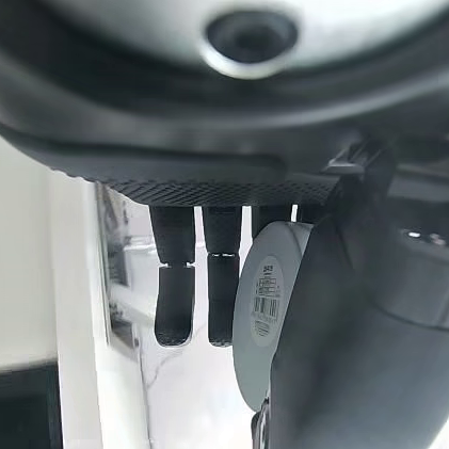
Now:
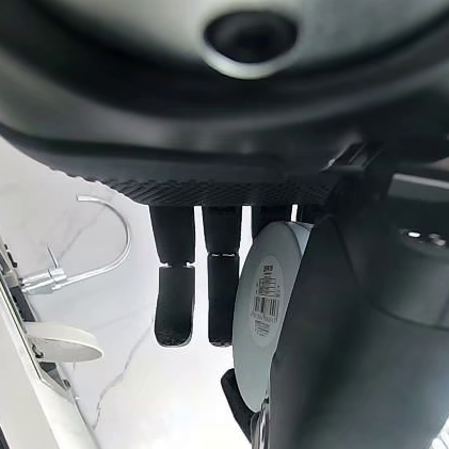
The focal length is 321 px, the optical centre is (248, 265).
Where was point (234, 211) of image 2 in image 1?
on the gripper
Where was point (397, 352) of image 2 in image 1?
on the gripper
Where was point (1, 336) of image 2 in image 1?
[87, 300]
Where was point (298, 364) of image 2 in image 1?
on the gripper
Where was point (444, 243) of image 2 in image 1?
on the gripper
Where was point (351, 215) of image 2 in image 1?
on the gripper
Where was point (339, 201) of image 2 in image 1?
on the gripper
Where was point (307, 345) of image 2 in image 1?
on the gripper
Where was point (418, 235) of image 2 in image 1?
on the gripper
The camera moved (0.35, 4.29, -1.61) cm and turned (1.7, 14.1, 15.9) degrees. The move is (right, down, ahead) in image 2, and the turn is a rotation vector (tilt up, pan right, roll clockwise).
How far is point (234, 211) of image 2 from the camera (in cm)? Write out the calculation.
Same point in image 1: it moves with the camera, so can't triangulate
Depth ≈ 14.8 cm
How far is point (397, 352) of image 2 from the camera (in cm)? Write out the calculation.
Same point in image 1: it moves with the camera, so can't triangulate
Depth ≈ 6.0 cm
